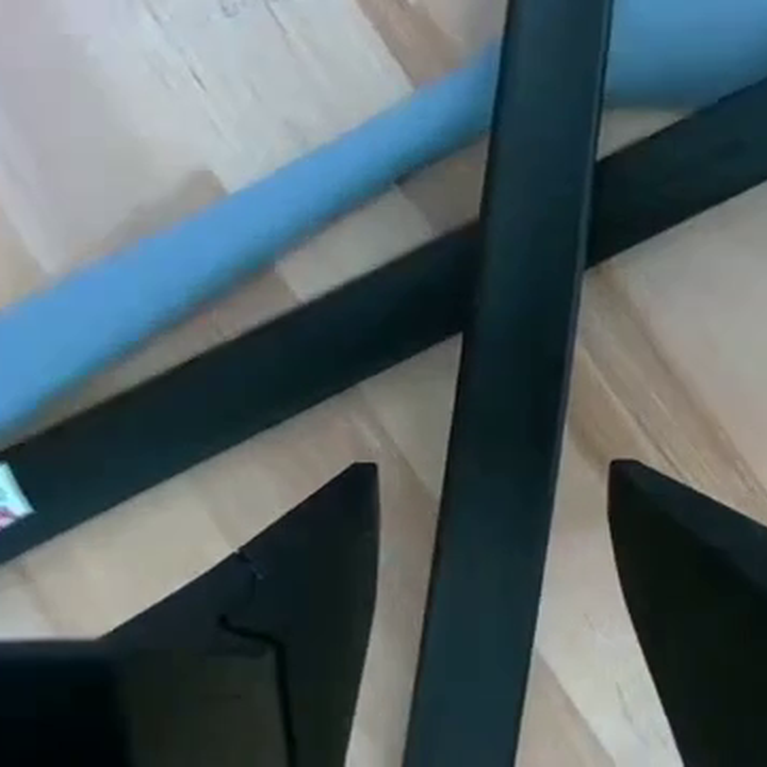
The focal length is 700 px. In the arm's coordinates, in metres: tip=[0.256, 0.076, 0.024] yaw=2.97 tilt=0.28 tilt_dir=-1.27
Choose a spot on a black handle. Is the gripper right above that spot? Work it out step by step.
Black handle: pixel (514, 365)
Where the gripper would land: (510, 476)
Offset right in the picture ≈ 0.001 m
Offset up in the picture ≈ 0.019 m
Picture right, in the arm's axes = (cos(yaw), sin(yaw)) = (cos(2.97), sin(2.97)) = (-0.985, 0.171)
Picture up, in the arm's axes = (-sin(yaw), cos(yaw)) = (-0.171, -0.985)
Move = offset right × picture right + offset up × picture up = 0.001 × (-0.985, 0.171) + 0.019 × (-0.171, -0.985) = (-0.004, -0.019) m
New position = tip + move = (0.256, 0.076) + (-0.004, -0.019) = (0.252, 0.057) m
Distance to move = √((-0.004)² + (-0.019)²) = 0.019 m
Lined up (within 0.02 m)? 0.019 < 0.02, so yes
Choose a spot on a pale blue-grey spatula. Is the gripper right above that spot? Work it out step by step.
Pale blue-grey spatula: pixel (148, 299)
Where the gripper would land: (510, 476)
Offset right in the picture ≈ -0.072 m
Offset up in the picture ≈ 0.031 m
Picture right, in the arm's axes = (cos(yaw), sin(yaw)) = (cos(2.97), sin(2.97)) = (-0.985, 0.171)
Picture up, in the arm's axes = (-sin(yaw), cos(yaw)) = (-0.171, -0.985)
Move = offset right × picture right + offset up × picture up = -0.072 × (-0.985, 0.171) + 0.031 × (-0.171, -0.985) = (0.066, -0.043) m
New position = tip + move = (0.256, 0.076) + (0.066, -0.043) = (0.322, 0.033) m
Distance to move = √(0.066² + (-0.043)²) = 0.079 m
Lined up (within 0.02 m)? 0.079 ≥ 0.02, so no
